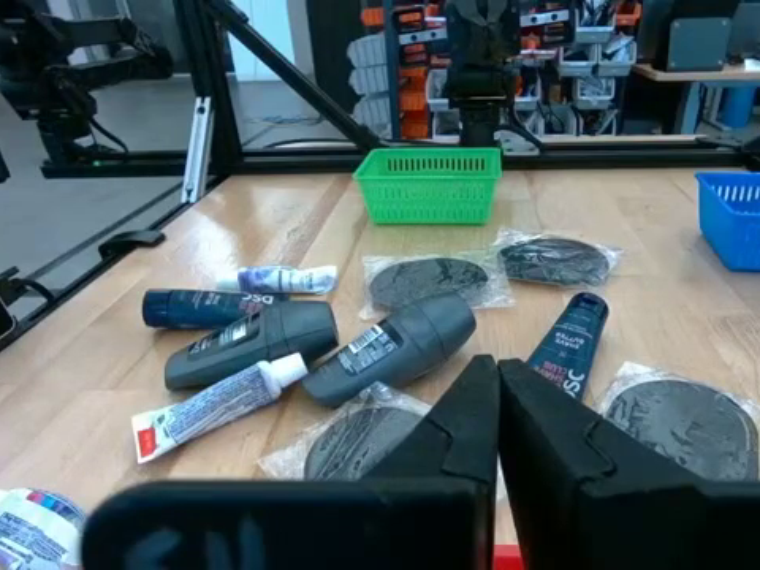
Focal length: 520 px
Assuming the lens faces south, is the white tube east or west of the discs? East
A shout from the camera bounces off each object. Which of the white tube or the discs sends its echo back slower? The discs
If the two objects were actually the same size, which would look smaller in the image, the discs or the white tube? The discs
Consider two statements: the white tube is to the right of the discs, and the white tube is to the left of the discs. Which statement holds, the first claim or the second claim? The second claim
